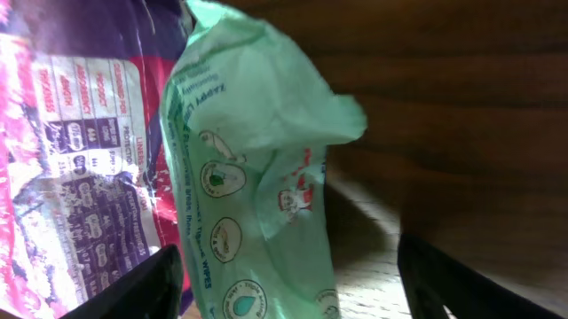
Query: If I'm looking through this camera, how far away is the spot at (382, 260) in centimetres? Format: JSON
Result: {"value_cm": 11}
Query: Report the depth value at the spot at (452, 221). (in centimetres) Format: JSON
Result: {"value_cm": 9}
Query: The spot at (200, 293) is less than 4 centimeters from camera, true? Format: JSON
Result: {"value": false}
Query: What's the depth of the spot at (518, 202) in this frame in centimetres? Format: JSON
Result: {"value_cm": 8}
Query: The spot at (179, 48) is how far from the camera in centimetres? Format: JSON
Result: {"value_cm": 10}
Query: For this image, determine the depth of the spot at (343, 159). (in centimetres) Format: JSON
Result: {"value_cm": 10}
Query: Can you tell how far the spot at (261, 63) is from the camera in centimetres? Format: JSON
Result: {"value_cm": 7}
